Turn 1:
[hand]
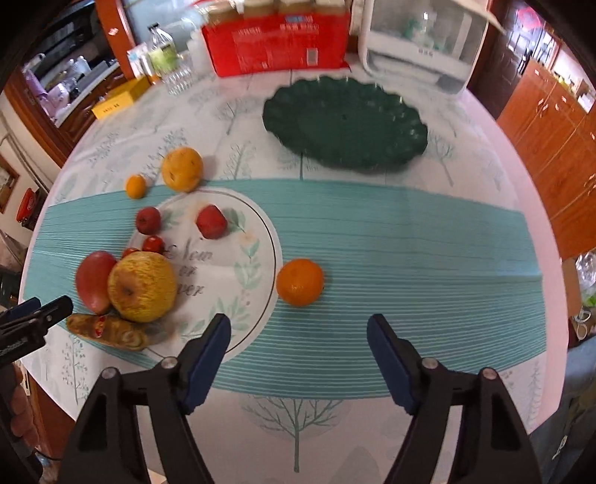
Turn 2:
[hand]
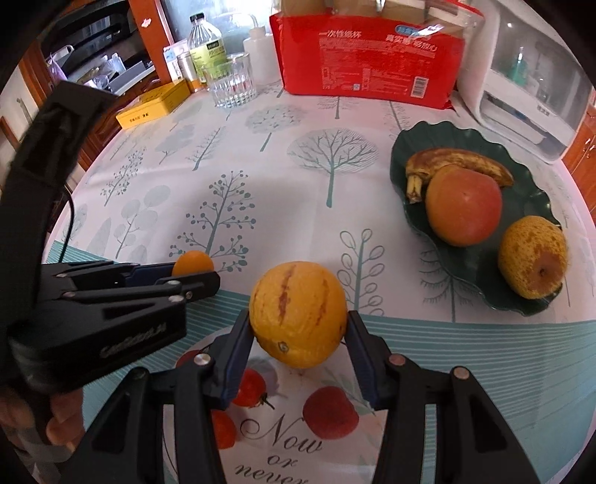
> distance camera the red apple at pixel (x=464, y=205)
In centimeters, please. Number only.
12.3
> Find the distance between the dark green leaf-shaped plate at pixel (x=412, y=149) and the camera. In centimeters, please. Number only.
18.7
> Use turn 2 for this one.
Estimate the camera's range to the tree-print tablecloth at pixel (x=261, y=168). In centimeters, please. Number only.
22.3
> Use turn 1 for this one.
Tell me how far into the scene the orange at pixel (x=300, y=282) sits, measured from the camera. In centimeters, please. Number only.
17.6
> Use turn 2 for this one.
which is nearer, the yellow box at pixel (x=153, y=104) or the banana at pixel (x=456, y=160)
banana
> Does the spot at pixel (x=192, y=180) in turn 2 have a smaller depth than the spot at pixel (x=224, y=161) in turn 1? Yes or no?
Yes
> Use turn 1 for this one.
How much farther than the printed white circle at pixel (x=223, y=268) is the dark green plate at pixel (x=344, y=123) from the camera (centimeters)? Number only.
6.4
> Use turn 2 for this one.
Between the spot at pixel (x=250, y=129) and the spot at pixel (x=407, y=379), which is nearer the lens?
spot at pixel (x=407, y=379)
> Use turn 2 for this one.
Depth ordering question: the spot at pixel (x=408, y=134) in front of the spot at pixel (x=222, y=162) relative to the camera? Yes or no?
Yes
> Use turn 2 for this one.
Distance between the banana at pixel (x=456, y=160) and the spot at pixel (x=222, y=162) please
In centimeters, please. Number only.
24.7
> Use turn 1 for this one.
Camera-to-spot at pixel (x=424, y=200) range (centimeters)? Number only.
23.8
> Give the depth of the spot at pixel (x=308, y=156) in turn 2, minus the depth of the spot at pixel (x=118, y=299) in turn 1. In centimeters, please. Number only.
7.4
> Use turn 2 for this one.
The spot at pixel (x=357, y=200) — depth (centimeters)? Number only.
19.2
